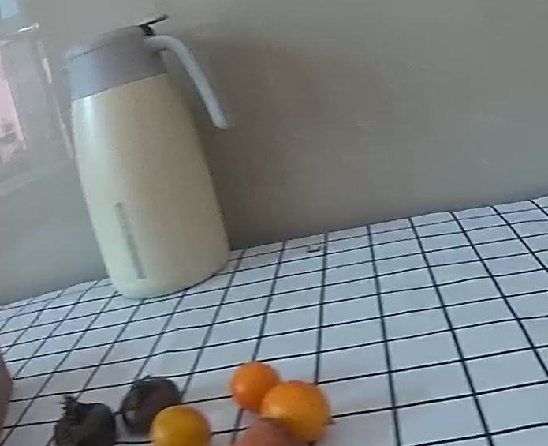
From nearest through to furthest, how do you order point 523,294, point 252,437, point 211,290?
point 252,437 → point 523,294 → point 211,290

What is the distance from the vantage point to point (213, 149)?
2.155ft

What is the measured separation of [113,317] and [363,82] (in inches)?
13.95

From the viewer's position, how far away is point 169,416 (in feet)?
1.006

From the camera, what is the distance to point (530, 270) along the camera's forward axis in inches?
17.53

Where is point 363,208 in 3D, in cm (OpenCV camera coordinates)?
(9.8, -1.8, 65.6)

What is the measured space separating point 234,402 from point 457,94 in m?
0.430

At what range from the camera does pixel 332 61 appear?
620 millimetres

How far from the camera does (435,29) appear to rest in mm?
598

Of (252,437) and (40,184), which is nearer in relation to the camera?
(252,437)

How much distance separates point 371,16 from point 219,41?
0.536 feet

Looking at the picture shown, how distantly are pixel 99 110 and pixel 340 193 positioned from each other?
10.81 inches

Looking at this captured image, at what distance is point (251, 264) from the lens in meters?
0.610

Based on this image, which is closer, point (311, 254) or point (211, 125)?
point (311, 254)

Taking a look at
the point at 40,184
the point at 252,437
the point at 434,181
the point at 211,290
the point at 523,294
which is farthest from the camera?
the point at 40,184

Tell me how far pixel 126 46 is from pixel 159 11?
0.368 ft

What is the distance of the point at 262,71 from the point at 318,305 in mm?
286

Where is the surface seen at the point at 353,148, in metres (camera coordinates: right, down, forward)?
(0.085, -0.083, 0.641)

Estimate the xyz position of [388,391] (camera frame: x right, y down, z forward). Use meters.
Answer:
(0.067, 0.097, 0.329)

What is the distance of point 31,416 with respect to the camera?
405 mm

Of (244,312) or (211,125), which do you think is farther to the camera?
(211,125)

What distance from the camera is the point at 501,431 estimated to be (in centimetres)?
26.9

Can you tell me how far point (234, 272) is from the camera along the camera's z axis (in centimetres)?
59.4
